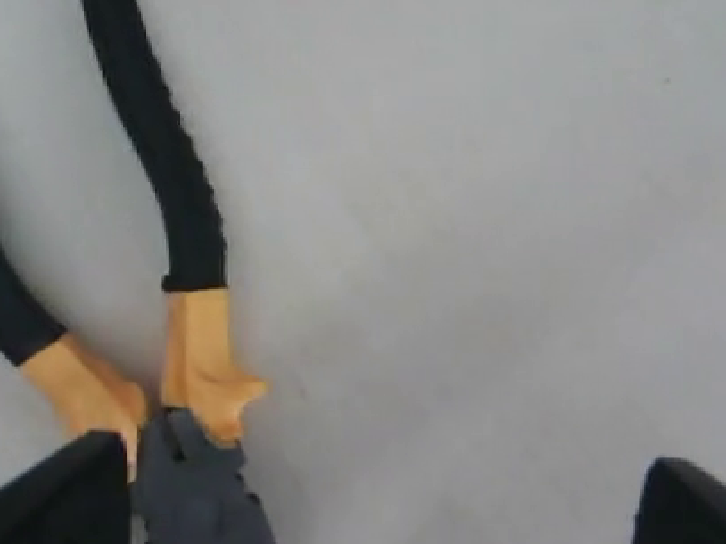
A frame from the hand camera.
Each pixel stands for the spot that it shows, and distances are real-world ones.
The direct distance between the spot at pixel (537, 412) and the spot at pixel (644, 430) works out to 3.4 cm.
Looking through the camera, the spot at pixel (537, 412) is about 23.0 cm away.
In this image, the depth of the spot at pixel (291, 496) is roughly 20.9 cm.
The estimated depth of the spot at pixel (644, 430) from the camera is 24.1 cm.
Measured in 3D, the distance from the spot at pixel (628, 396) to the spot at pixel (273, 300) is 10.3 cm.
